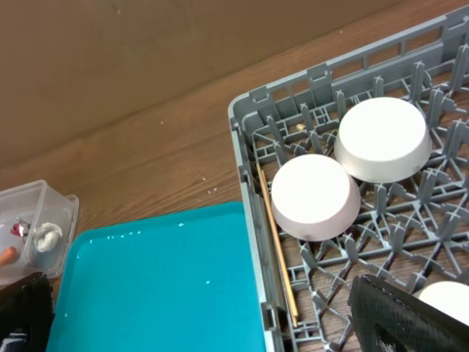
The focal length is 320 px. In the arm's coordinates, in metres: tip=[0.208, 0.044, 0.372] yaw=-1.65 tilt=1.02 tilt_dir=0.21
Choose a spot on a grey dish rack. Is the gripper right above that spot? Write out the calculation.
Grey dish rack: pixel (409, 216)
Spot straight below the gripper: (330, 342)
Gap right in the image ≈ 0.124 m
Gap up in the image ≈ 0.140 m
Image right, in the arm's axes = (cos(yaw), sin(yaw)) = (cos(-1.65), sin(-1.65)) = (-0.079, -0.997)
Image up, in the arm's axes = (-sin(yaw), cos(yaw)) = (0.997, -0.079)
Move = gap right · image right + gap up · image up = 0.124 · (-0.079, -0.997) + 0.140 · (0.997, -0.079) = (0.130, -0.135) m
Goal = tip + move = (0.208, 0.044) + (0.130, -0.135) = (0.338, -0.091) m
Length of the move = √(0.130² + (-0.135)²) = 0.187 m
Lined up (within 0.02 m)? 0.187 ≥ 0.02, so no
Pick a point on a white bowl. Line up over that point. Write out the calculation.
White bowl: pixel (383, 145)
Spot straight below the gripper: (330, 342)
Gap right in the image ≈ 0.110 m
Gap up in the image ≈ 0.211 m
Image right, in the arm's axes = (cos(yaw), sin(yaw)) = (cos(-1.65), sin(-1.65)) = (-0.079, -0.997)
Image up, in the arm's axes = (-sin(yaw), cos(yaw)) = (0.997, -0.079)
Move = gap right · image right + gap up · image up = 0.110 · (-0.079, -0.997) + 0.211 · (0.997, -0.079) = (0.202, -0.126) m
Goal = tip + move = (0.208, 0.044) + (0.202, -0.126) = (0.410, -0.082) m
Length of the move = √(0.202² + (-0.126)²) = 0.238 m
Already lined up (within 0.02 m)? 0.238 ≥ 0.02, so no
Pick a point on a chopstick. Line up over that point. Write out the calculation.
Chopstick: pixel (261, 174)
Spot straight below the gripper: (330, 342)
Gap right in the image ≈ -0.063 m
Gap up in the image ≈ 0.250 m
Image right, in the arm's axes = (cos(yaw), sin(yaw)) = (cos(-1.65), sin(-1.65)) = (-0.079, -0.997)
Image up, in the arm's axes = (-sin(yaw), cos(yaw)) = (0.997, -0.079)
Move = gap right · image right + gap up · image up = -0.063 · (-0.079, -0.997) + 0.250 · (0.997, -0.079) = (0.254, 0.043) m
Goal = tip + move = (0.208, 0.044) + (0.254, 0.043) = (0.462, 0.087) m
Length of the move = √(0.254² + 0.043²) = 0.258 m
Already lined up (within 0.02 m)? 0.258 ≥ 0.02, so no
